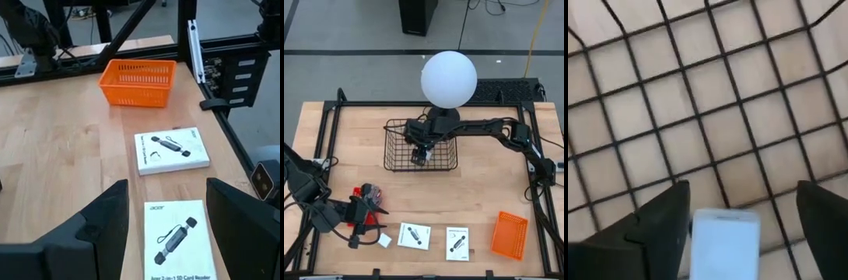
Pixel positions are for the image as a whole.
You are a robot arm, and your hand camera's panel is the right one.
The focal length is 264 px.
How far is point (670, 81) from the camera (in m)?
0.154
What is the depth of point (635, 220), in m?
0.070
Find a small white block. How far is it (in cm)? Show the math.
Location: (725, 247)
Endpoints: (691, 248), (759, 251)
Apparent size = sqrt((759 - 691)^2 + (251 - 248)^2) = 68 px
True size: about 3.1 cm
Distance from the camera = focal length * true size / apparent size = 264 * 3.1 / 68 = 12.0 cm
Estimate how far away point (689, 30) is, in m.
0.154
